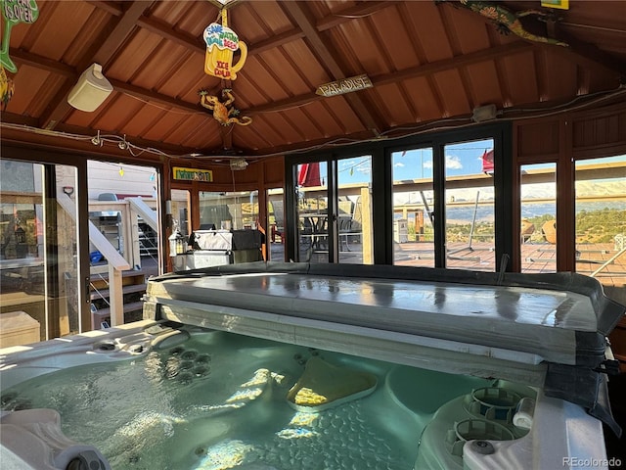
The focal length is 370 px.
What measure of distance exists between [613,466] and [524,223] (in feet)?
9.60

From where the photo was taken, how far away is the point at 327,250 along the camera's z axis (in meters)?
5.49

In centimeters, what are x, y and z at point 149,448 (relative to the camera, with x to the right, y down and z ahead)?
(-88, 115, 201)

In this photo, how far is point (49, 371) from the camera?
2.57 meters

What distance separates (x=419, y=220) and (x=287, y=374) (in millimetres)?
2804

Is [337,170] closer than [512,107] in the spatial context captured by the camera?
No

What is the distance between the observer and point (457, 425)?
1.59m

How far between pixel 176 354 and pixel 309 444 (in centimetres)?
146

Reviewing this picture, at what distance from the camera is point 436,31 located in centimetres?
326

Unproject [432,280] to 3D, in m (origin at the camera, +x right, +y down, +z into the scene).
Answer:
(1.01, 0.38, 3.15)

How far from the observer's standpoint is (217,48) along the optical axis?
301cm

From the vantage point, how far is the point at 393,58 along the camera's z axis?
363 centimetres

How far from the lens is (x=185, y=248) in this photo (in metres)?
5.41

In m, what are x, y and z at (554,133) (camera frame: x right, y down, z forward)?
(2.41, -1.01, 3.75)

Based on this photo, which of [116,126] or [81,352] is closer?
[81,352]

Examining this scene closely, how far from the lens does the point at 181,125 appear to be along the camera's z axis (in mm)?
5137

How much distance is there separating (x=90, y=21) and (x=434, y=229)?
3976 mm

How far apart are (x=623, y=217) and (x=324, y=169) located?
3441mm

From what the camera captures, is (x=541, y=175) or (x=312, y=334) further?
(x=541, y=175)

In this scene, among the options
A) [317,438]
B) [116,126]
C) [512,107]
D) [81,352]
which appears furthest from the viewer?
[116,126]

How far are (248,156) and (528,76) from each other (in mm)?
3888

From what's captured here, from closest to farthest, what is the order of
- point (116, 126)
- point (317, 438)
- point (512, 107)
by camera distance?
point (317, 438)
point (512, 107)
point (116, 126)

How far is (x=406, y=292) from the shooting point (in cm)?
261
